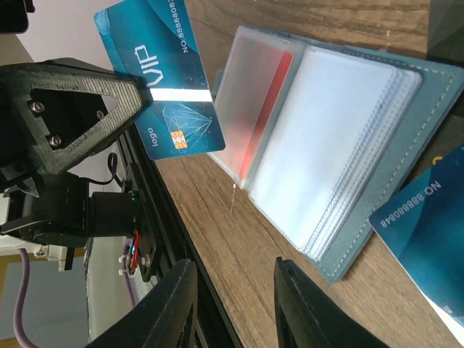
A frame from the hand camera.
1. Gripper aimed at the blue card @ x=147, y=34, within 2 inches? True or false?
false
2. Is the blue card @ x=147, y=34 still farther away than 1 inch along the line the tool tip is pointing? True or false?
true
